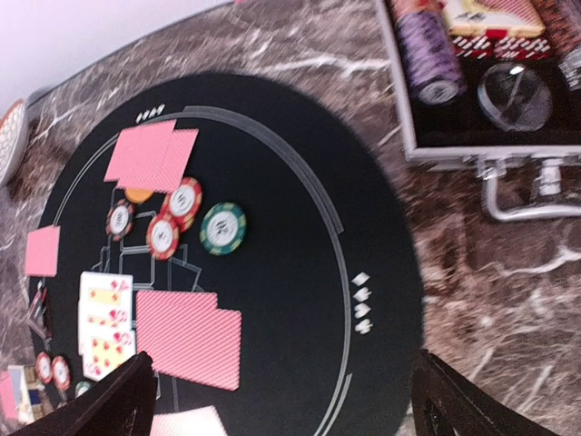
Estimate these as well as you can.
1. The gripper must shift which way to line up with the card at (41, 261), left or right?
left
2. What's the depth to the card at (41, 261) in cm? Number only.
33.6
